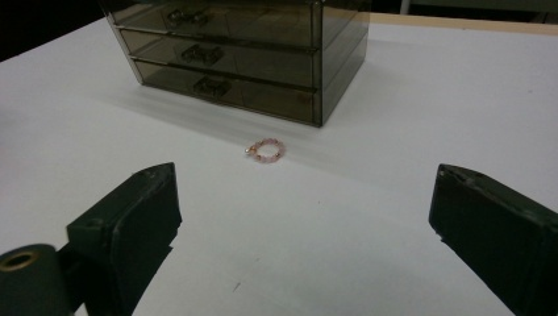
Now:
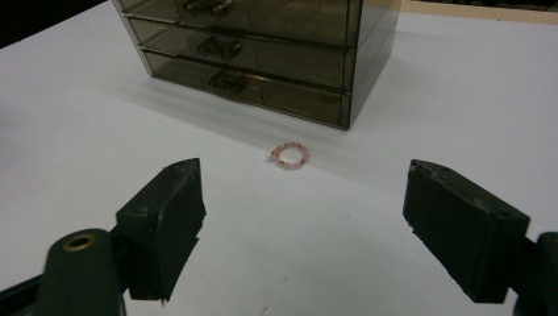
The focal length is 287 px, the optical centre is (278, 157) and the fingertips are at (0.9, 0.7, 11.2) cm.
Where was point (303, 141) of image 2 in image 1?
[280, 137]
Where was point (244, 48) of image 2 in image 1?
[224, 53]
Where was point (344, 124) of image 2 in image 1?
[318, 121]
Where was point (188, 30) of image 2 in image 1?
[175, 39]
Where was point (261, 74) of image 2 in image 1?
[240, 77]
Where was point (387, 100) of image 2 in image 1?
[360, 100]
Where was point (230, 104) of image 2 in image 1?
[215, 107]
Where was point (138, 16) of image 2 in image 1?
[129, 27]
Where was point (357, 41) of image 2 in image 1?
[321, 42]
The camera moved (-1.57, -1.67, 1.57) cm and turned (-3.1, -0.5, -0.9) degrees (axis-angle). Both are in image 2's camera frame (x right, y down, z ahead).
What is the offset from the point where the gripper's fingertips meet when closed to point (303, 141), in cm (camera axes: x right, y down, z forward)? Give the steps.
In image 1: (280, 137)
Lens distortion: small
With the camera's turn undone = (280, 137) rotated by (3.1, 0.5, 0.9) degrees = (283, 121)
Disparity in x = 283 - 303 = -20 px
Pixels from centre = 283 - 278 = 5 px
Depth = (focal length · move right - pixels from centre · move ahead) / disparity = (287 · (-1.57) - 5 · 1.57) / (-20) = (-450.59 - 7.85) / (-20) = -458.44 / (-20) = 22.9 cm
Right of the camera = (x - centre x) · depth / focal length = (303 - 278) · 22.9 / 287 = 2.0 cm
Down from the camera = (y - centre y) · depth / focal length = (141 - 157) · 22.9 / 287 = -1.3 cm
Offset = (right, down, depth) - fingertips = (2.0, -1.3, 22.9) - (0.9, 0.7, 11.2) = (1.1, -2.0, 11.7) cm
Between the fingers? no
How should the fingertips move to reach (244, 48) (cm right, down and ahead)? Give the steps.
In image 1: (224, 53)
Lens distortion: small
With the camera's turn undone = (224, 53) rotated by (3.1, 0.5, 0.9) degrees = (227, 34)
Disparity in x = 227 - 244 = -17 px
Pixels from centre = 227 - 278 = -51 px
Depth = (focal length · move right - pixels from centre · move ahead) / disparity = (287 · (-1.57) - (-51) · 1.57) / (-17) = (-450.59 - (-80.07)) / (-17) = -370.52 / (-17) = 21.8 cm
Right of the camera = (x - centre x) · depth / focal length = (244 - 278) · 21.8 / 287 = -2.6 cm
Down from the camera = (y - centre y) · depth / focal length = (48 - 157) · 21.8 / 287 = -8.3 cm
Offset = (right, down, depth) - fingertips = (-2.6, -8.3, 21.8) - (0.9, 0.7, 11.2) = (-3.5, -9.0, 10.6) cm
Between the fingers? no
